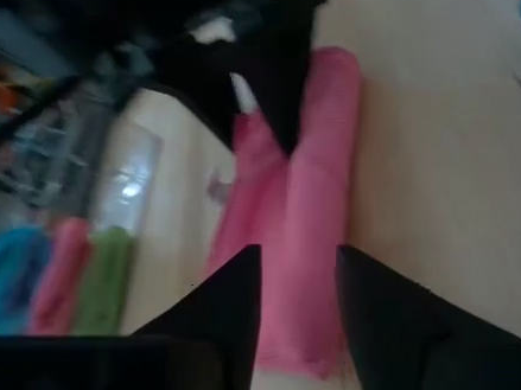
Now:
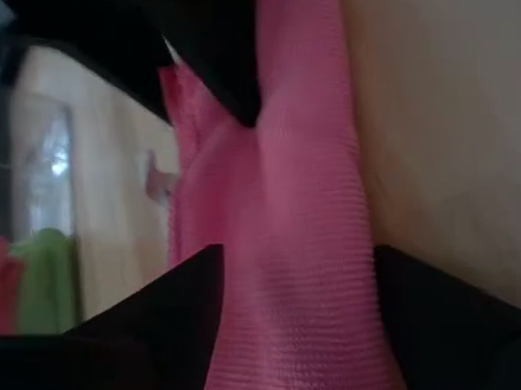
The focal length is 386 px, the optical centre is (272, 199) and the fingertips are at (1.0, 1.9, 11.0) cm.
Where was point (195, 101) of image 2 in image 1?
[255, 138]
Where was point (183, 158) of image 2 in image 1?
[237, 177]
